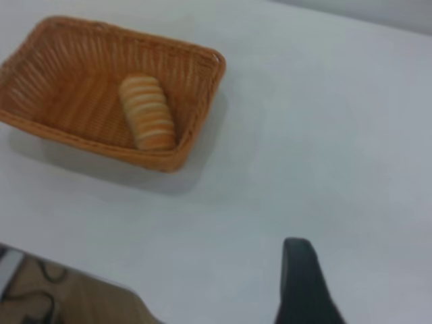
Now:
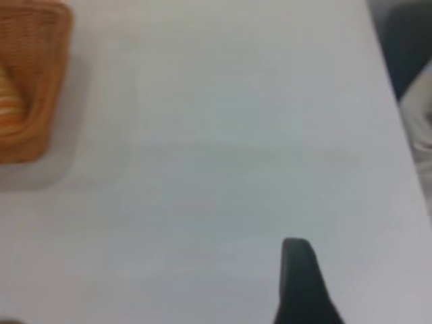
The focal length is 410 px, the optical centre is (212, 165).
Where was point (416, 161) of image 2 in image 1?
out of view
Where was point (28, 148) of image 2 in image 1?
[171, 165]
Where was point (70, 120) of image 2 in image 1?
[204, 144]
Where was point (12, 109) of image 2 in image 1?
[166, 131]
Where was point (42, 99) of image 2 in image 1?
[190, 131]
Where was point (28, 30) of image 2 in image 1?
[188, 67]
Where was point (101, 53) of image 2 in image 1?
[240, 91]
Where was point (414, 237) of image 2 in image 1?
out of view
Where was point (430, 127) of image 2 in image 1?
out of view
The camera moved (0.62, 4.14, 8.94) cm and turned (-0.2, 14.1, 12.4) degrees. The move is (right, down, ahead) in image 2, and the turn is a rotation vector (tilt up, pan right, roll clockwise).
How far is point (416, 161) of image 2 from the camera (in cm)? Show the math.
In image 1: out of view, so can't triangulate
Depth by eye ≈ 58.6 cm
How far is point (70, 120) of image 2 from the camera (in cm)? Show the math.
In image 1: (204, 144)
Lens distortion: small
With the camera's turn undone = (204, 144) rotated by (0.2, -14.1, -12.4) degrees = (97, 155)
Disparity in y = 155 − 120 = 35 px
Pixels from centre = 155 − 165 = -10 px
Depth = (focal length × move down − pixels from centre × move ahead) / disparity = (410 × 4.14 − (-10) × 8.94) / 35 = (1697.4 − (-89.4)) / 35 = 1786.8 / 35 = 51.1 cm
